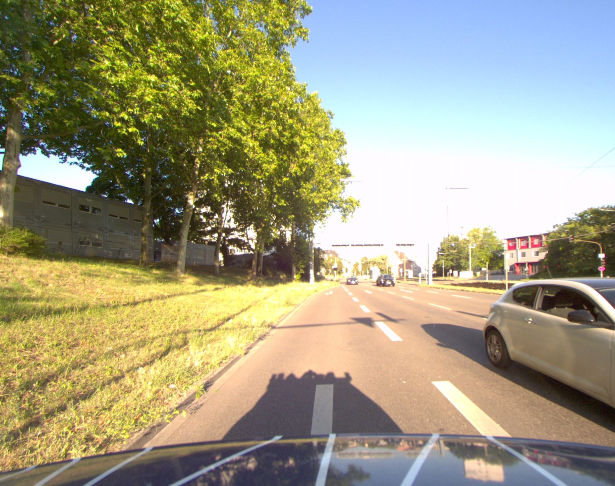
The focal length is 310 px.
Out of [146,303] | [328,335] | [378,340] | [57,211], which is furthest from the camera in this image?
[57,211]

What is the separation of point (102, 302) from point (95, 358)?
16.9 ft

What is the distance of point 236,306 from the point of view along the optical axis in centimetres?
1433

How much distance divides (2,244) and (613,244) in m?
65.4

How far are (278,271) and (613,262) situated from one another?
55.1 m

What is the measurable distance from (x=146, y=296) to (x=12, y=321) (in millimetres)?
5995

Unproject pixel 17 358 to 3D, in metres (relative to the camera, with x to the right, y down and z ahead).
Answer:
(-4.57, 1.85, 5.07)

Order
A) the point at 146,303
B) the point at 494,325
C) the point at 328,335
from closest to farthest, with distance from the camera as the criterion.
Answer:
the point at 494,325, the point at 328,335, the point at 146,303

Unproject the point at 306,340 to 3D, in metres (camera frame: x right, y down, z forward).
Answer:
(0.01, 2.62, 7.90)

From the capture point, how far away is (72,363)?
207 inches

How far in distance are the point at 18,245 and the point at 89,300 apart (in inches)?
163

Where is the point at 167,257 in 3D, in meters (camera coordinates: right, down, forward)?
(-14.77, 1.75, 34.18)

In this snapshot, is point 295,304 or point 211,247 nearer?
point 295,304

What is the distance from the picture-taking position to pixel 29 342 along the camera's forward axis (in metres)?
5.77

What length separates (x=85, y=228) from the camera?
27995 millimetres

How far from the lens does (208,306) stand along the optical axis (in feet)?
43.0

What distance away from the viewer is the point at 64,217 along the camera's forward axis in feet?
87.7

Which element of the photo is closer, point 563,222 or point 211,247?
point 211,247

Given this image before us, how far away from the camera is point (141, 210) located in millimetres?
28907

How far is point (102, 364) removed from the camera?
5432 millimetres

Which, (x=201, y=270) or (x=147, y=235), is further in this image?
(x=201, y=270)

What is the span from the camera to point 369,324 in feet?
33.2

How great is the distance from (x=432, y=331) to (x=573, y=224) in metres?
57.6
